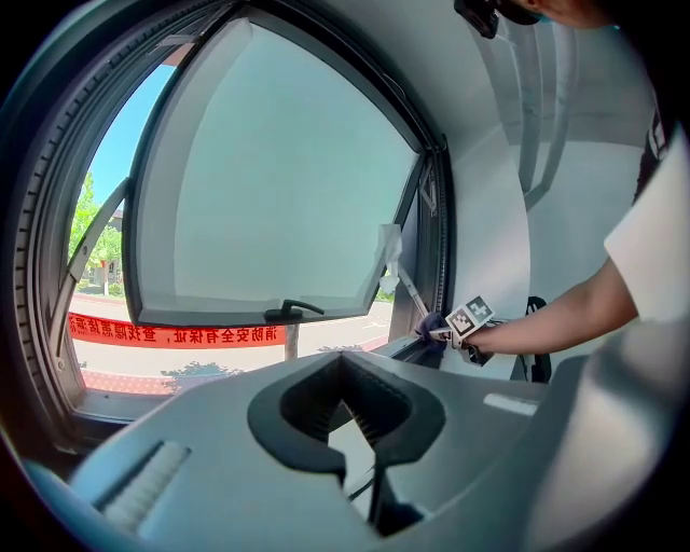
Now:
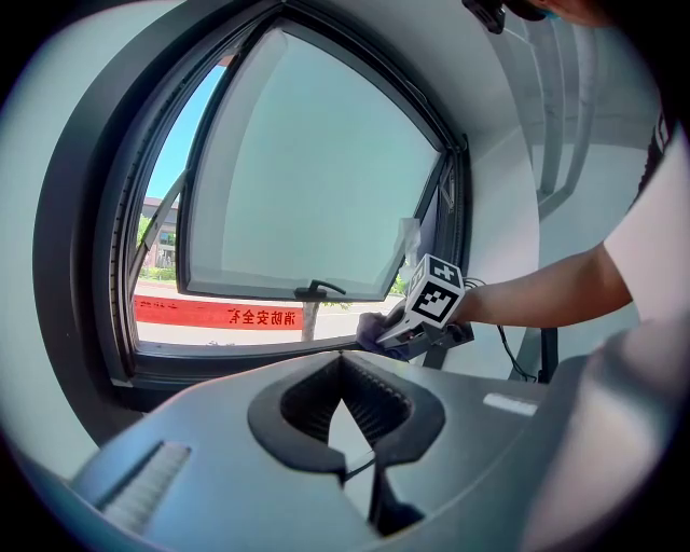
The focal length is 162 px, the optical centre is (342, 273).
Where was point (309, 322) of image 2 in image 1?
[293, 337]
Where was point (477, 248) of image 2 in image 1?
[463, 253]
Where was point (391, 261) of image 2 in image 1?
[373, 272]
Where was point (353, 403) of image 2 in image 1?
on the gripper
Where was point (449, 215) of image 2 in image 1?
[431, 219]
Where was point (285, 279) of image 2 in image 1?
[252, 302]
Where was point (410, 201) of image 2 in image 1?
[389, 206]
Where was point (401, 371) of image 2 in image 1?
on the gripper
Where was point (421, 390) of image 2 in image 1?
on the gripper
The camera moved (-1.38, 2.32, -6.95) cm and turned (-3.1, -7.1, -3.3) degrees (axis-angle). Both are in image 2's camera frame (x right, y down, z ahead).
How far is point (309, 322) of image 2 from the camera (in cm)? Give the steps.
In image 1: (293, 337)
Lens distortion: small
Corrected for the turn = (293, 337) rotated by (3.1, 7.1, 3.3) degrees = (312, 323)
Parallax in x = 312 - 309 = 3 px, too small to triangulate
Depth by eye ≈ 416.8 cm
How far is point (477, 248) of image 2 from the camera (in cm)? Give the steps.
In image 1: (463, 253)
Lens distortion: too large to triangulate
Depth by eye ≈ 51.0 cm
